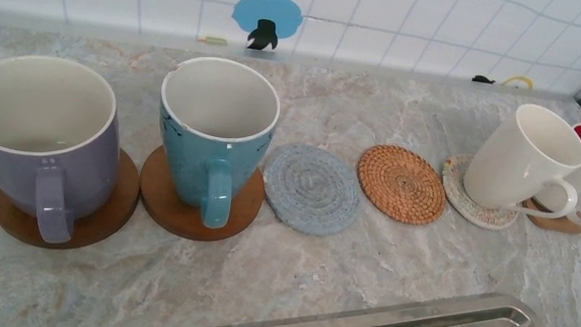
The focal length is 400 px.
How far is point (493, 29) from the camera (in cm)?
58.9
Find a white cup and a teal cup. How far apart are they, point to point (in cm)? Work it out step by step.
White cup: at (524, 160), depth ≈ 38.2 cm
Teal cup: at (218, 120), depth ≈ 32.3 cm
Offset in the image plane ≈ 28.6 cm
Depth offset = 38.2 - 32.3 = 5.9 cm
Straight-line distance = sqrt(offset in the image plane^2 + depth offset^2) = sqrt(28.6^2 + 5.9^2) = 29.2 cm
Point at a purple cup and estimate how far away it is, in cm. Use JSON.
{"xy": [43, 130], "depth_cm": 30.5}
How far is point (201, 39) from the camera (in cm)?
51.1
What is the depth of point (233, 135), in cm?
33.0
